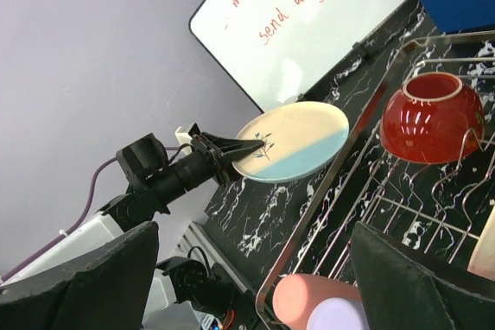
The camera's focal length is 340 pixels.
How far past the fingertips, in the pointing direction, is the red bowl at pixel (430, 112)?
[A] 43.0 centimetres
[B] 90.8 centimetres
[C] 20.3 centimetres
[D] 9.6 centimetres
C
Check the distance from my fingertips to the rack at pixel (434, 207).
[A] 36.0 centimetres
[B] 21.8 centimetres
A
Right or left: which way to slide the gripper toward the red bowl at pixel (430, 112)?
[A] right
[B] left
A
